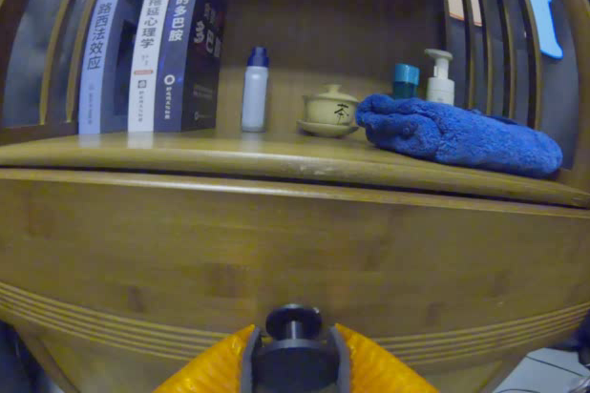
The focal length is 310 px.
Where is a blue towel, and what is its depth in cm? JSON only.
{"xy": [422, 129], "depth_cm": 21.8}
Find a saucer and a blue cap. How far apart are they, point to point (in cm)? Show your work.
Saucer: pixel (324, 129), depth ≈ 39.7 cm
Blue cap: pixel (405, 72), depth ≈ 40.2 cm
Gap across the image ≈ 17.2 cm
Depth gap = 40.2 − 39.7 = 0.5 cm
Straight-line distance = √(gap across the image² + depth gap²) = √(17.2² + 0.5²) = 17.2 cm
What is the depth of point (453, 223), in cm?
14.0
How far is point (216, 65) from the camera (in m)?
0.42
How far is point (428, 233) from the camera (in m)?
0.14
